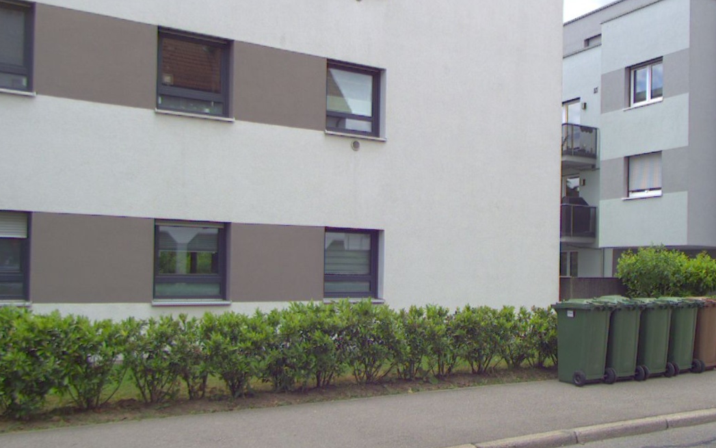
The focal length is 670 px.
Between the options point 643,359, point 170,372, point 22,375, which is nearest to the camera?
point 22,375

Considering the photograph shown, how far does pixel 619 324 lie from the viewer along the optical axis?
872 cm

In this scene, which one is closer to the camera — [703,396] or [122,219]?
[703,396]

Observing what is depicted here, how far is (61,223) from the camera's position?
10547 mm

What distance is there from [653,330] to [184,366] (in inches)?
242

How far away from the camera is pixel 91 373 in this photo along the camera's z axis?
21.2 feet

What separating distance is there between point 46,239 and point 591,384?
8110 mm

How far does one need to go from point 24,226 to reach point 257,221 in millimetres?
3609

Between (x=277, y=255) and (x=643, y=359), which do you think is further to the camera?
(x=277, y=255)

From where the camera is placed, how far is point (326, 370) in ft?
27.0

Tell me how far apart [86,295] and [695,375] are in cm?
901

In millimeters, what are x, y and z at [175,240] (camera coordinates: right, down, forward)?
(-3120, 284, 11702)

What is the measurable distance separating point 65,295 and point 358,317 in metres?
5.23

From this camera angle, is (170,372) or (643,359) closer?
(170,372)

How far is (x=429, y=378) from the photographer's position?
8308 mm

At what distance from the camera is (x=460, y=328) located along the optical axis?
869 cm

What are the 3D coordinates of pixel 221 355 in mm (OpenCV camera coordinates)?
(-1411, 1311, 6981)

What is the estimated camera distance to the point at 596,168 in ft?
72.6

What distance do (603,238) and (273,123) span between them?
13.7 m

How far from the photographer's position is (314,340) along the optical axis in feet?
25.0

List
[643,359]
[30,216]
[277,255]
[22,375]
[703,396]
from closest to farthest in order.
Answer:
[22,375]
[703,396]
[643,359]
[30,216]
[277,255]

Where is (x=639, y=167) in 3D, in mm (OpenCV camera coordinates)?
(8835, -1691, 20884)

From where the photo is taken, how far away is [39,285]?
10.4 m
